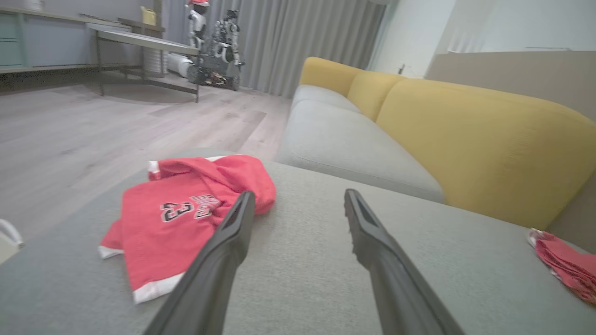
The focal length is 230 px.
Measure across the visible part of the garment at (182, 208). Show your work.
Physical size ≈ 21.1 cm
Edges: (124, 257), (246, 156)
Size in the image = √((246 - 124)² + (257 - 156)²) = 158 px
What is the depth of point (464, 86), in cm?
93.5
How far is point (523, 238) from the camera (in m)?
0.459
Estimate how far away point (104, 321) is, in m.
0.179
